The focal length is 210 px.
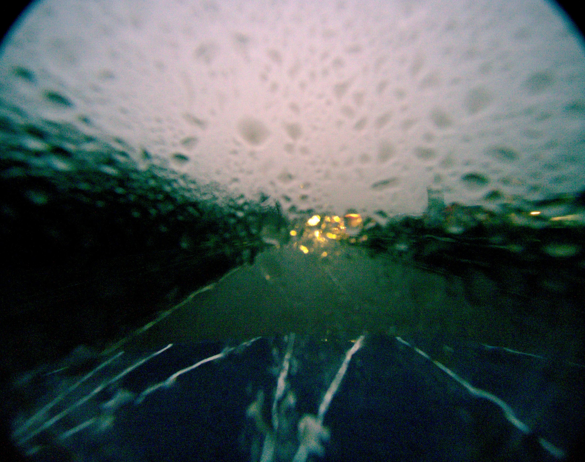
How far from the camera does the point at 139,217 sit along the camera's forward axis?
3460 cm

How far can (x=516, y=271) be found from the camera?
5.41 metres

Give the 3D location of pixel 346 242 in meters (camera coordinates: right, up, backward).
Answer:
(6.54, -1.17, -25.52)

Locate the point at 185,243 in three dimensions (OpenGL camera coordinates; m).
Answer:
(-16.87, -1.65, -32.01)

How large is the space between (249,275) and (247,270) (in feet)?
3.38

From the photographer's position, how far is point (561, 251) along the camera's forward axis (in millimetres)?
4659

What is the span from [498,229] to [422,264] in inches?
1047

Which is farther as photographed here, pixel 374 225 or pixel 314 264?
pixel 374 225

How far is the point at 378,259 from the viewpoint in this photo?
1121 cm

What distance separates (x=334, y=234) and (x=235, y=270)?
114 feet

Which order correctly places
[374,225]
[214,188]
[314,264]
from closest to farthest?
[314,264] → [374,225] → [214,188]

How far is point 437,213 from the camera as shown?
72236mm

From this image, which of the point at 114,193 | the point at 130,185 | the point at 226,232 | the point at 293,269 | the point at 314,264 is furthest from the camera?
the point at 226,232

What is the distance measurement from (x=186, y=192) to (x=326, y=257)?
55988mm

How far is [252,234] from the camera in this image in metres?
60.8

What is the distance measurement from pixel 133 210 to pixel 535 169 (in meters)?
44.5

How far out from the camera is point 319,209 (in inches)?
140

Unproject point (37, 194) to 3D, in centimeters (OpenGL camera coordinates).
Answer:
(-2505, 378, -2006)

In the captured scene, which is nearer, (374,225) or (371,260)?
(371,260)

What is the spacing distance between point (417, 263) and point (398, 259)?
3.91 feet

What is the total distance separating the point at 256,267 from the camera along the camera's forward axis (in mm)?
9646

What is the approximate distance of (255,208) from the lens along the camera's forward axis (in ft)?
262

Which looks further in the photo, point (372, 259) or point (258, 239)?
point (258, 239)
